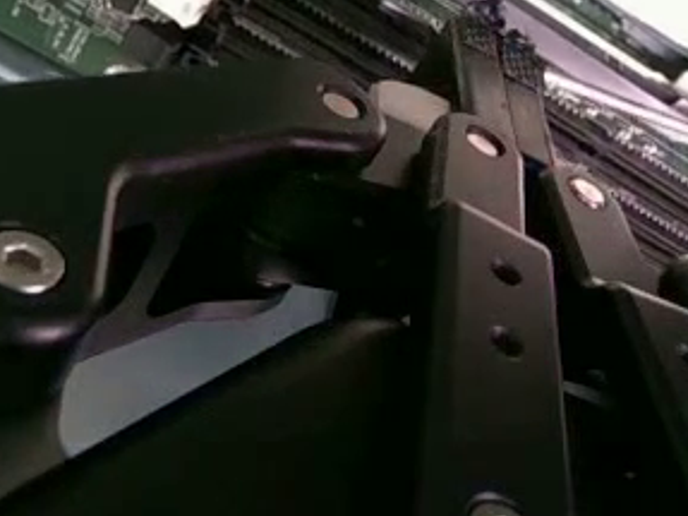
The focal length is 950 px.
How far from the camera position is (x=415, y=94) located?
0.433 feet

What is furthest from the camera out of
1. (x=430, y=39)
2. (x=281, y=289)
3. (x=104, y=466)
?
(x=430, y=39)

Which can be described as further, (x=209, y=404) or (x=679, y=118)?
(x=679, y=118)

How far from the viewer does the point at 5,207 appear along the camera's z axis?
3.03 inches

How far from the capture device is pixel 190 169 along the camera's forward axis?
3.65 inches

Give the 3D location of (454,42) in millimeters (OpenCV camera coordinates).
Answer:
(17, -33, 143)

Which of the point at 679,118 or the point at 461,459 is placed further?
the point at 679,118

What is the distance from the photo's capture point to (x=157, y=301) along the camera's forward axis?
10.5 centimetres

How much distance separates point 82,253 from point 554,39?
11.1cm

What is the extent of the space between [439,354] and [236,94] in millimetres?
40

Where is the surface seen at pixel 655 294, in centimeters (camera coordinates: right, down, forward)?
(3.6, 0.4, 10.9)

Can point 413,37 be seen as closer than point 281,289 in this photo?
No

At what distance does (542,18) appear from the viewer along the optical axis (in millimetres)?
158

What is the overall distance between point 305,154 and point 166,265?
19mm

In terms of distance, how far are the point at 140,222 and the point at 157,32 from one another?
69mm

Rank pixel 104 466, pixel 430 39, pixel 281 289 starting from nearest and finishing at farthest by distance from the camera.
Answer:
pixel 104 466 < pixel 281 289 < pixel 430 39

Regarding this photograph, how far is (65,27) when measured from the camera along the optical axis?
17.2 cm

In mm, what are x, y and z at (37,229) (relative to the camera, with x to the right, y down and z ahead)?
(-24, -2, 77)

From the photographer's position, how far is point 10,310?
0.229 feet

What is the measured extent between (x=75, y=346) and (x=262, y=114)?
0.038 metres

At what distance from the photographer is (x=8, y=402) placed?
0.074 metres

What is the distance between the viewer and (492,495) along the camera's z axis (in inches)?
2.70
